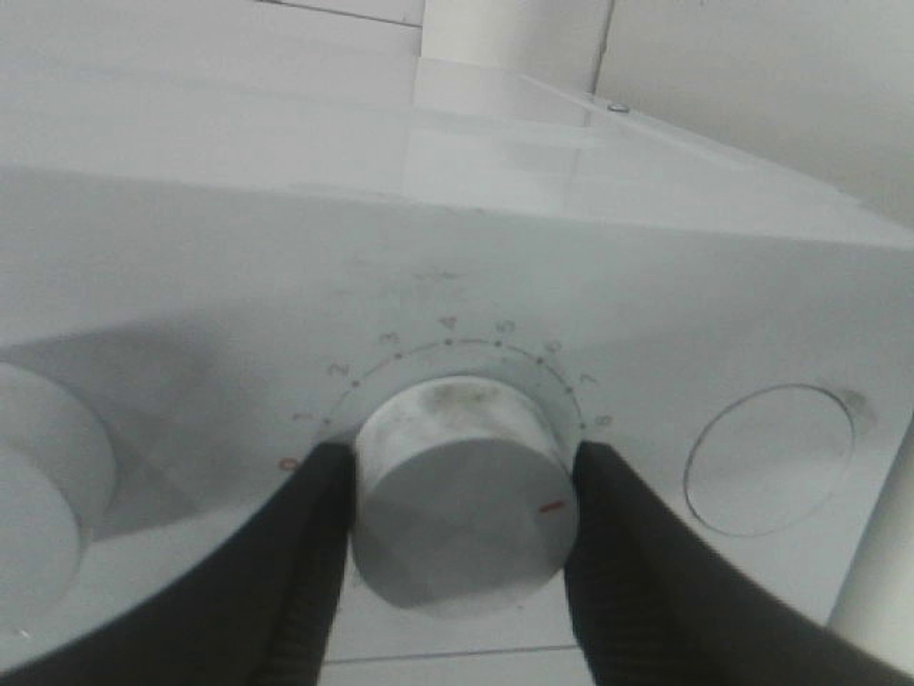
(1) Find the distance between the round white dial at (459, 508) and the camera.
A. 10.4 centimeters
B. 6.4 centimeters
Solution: A
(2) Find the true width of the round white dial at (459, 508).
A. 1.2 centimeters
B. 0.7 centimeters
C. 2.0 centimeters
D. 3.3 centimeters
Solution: D
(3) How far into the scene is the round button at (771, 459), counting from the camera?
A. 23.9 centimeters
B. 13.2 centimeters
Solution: B
